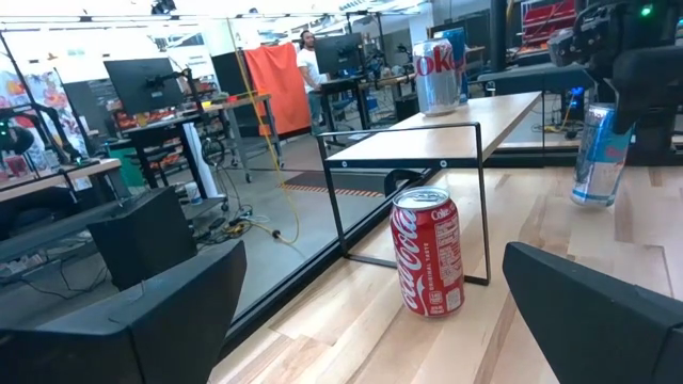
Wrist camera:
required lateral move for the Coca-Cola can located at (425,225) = right
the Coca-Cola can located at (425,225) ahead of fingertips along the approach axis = 19 cm
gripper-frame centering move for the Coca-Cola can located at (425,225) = right: 6 cm; down: 8 cm
